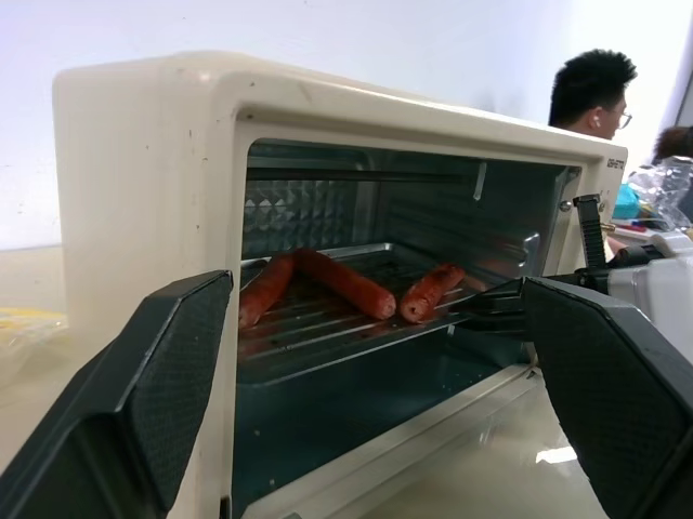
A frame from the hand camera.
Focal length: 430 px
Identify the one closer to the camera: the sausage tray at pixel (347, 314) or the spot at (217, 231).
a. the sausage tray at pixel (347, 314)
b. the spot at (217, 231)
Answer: b
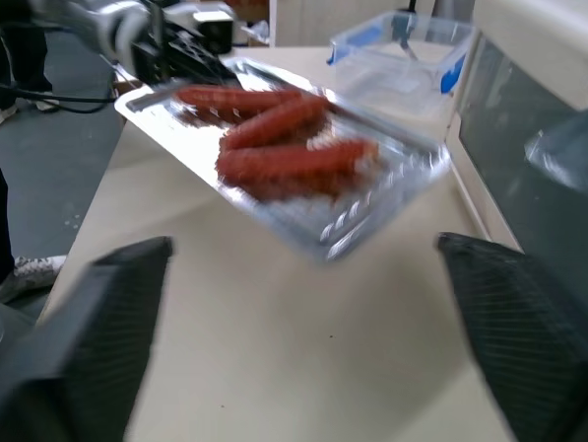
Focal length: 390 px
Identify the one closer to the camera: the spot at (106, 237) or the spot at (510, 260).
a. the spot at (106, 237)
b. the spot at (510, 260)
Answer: b
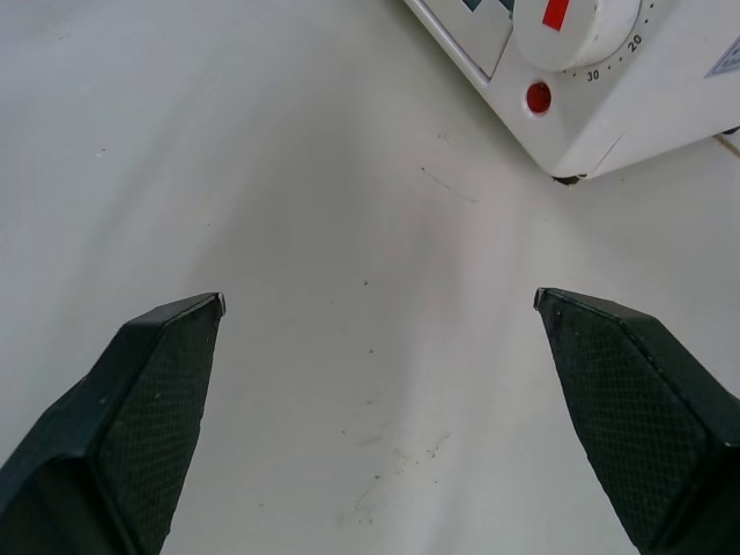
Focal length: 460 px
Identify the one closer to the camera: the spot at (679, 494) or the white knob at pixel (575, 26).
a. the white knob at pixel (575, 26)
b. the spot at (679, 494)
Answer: b
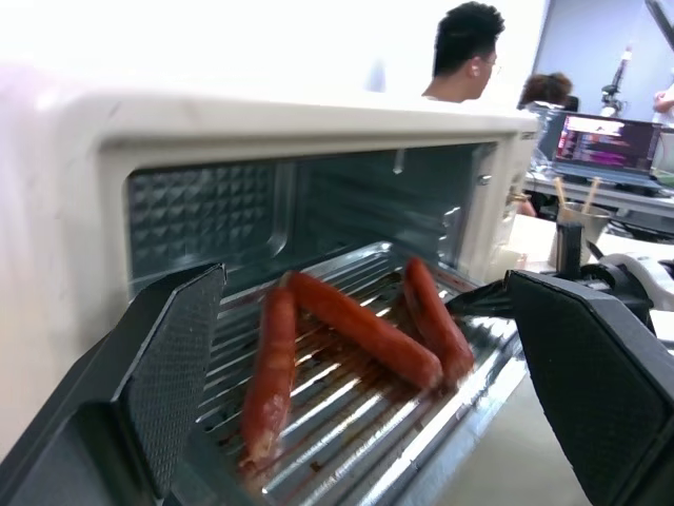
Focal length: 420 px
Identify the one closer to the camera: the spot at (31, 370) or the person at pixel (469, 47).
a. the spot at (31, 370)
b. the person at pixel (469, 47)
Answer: a
